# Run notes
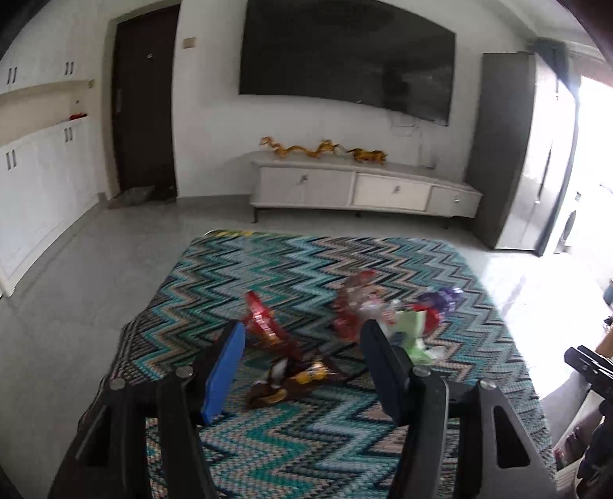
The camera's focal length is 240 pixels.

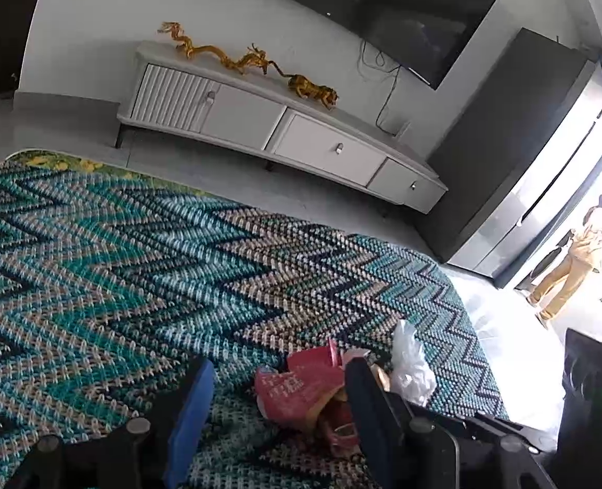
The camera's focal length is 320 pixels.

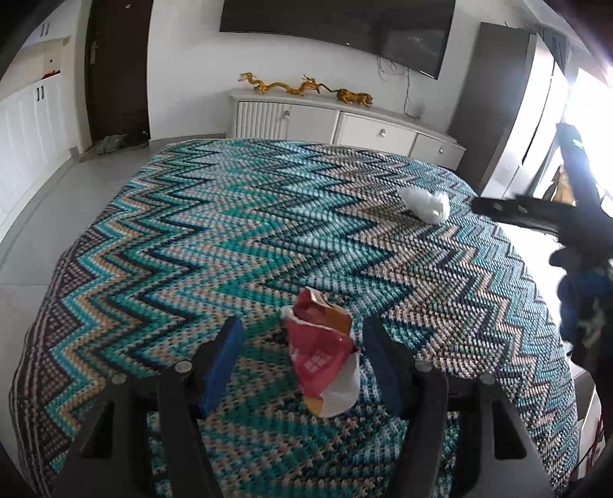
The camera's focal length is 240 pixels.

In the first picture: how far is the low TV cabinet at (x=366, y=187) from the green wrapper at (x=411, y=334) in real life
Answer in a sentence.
My estimate is 137 centimetres.
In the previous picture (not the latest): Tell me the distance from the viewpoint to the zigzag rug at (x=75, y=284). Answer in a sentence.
That's 16 centimetres.
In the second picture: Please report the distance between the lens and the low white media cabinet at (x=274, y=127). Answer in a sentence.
I'd estimate 126 centimetres.
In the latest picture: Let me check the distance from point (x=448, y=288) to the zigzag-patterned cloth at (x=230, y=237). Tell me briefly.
~20 centimetres
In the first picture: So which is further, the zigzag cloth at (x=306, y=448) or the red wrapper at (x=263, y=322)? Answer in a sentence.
The red wrapper is more distant.
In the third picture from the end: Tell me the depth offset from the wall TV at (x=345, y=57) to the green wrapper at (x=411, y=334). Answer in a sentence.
I'd say -96 centimetres.
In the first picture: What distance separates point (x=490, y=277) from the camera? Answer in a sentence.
That's 123 centimetres.
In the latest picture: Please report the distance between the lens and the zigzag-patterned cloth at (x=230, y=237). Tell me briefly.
19 centimetres, roughly.
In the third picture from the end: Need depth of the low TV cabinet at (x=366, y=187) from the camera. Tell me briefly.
Close to 148 centimetres.
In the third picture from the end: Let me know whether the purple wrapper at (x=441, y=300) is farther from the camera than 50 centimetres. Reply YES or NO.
NO.
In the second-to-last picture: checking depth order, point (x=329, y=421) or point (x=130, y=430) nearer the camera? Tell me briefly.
point (x=130, y=430)
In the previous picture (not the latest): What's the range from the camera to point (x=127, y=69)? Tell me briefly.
Depth: 107 centimetres.
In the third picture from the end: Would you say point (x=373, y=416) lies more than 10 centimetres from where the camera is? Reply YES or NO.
YES.
